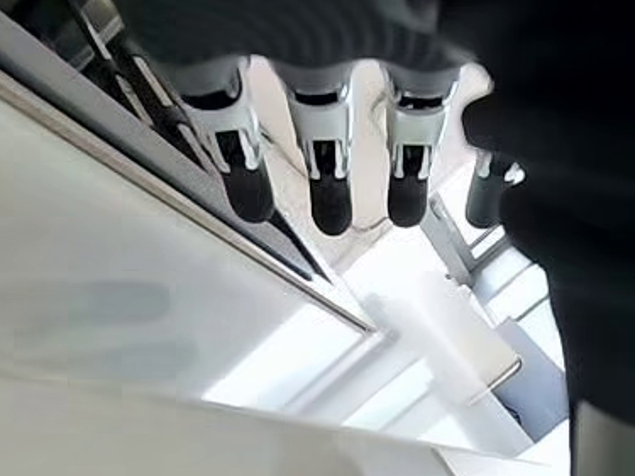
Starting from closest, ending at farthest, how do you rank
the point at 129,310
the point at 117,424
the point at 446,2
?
the point at 446,2 → the point at 117,424 → the point at 129,310

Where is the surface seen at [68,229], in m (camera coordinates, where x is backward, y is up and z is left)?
(-0.129, 0.001, 0.054)

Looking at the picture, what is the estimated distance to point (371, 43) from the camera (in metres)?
0.079

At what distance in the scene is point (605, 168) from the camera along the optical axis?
5.1cm

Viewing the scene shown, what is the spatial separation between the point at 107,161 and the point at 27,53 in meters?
0.029

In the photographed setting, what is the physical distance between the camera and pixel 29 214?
0.121 meters

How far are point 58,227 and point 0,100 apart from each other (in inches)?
1.05

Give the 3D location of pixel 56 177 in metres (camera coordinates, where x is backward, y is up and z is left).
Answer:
(-0.132, 0.012, 0.057)

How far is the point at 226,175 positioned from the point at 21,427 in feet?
0.275

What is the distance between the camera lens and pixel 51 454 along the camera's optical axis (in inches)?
4.65

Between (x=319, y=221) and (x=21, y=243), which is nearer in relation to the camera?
(x=21, y=243)

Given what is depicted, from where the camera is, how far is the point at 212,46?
8.6 centimetres

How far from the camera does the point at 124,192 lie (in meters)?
0.155

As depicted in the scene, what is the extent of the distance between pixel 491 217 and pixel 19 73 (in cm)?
12.4

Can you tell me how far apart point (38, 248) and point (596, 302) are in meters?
0.108

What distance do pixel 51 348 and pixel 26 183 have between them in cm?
4.8

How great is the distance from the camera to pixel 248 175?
0.531 ft

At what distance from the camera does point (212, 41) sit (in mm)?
85

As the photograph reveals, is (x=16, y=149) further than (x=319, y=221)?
No

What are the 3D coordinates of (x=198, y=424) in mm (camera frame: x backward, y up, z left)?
(-129, -45, 29)

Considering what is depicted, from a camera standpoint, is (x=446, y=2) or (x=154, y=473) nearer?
(x=446, y=2)

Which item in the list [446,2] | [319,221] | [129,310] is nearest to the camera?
[446,2]

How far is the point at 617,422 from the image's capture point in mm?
61
